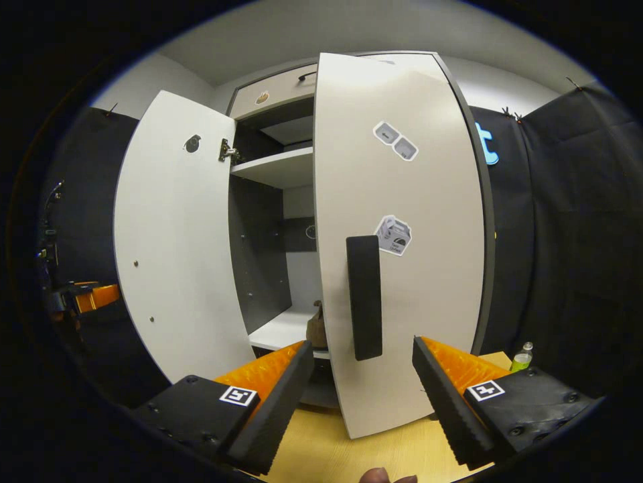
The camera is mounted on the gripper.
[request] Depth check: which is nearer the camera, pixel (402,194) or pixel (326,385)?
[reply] The nearer one is pixel (402,194).
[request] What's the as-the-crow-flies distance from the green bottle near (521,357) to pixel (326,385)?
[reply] Straight line: 0.613 m.
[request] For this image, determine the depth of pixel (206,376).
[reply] Maybe 0.298 m.
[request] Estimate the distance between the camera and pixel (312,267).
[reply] It's roughly 0.688 m from the lens.
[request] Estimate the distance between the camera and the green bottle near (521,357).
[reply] That's 0.342 m.
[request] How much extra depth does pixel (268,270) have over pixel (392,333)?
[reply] Roughly 0.329 m.
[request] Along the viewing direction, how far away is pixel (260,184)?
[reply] Approximately 0.568 m.
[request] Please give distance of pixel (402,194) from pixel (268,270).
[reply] Just about 0.455 m.
